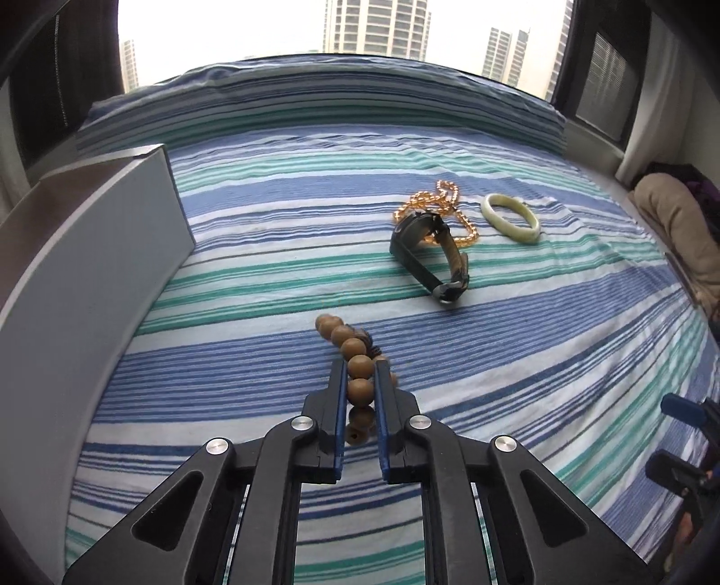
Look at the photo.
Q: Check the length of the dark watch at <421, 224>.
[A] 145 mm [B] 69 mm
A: B
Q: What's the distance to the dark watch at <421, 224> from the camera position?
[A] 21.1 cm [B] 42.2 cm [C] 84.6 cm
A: A
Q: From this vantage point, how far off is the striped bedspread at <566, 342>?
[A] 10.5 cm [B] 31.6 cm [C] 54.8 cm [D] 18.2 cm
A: D
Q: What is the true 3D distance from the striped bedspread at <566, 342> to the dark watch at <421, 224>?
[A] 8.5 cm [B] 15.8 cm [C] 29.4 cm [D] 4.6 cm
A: B
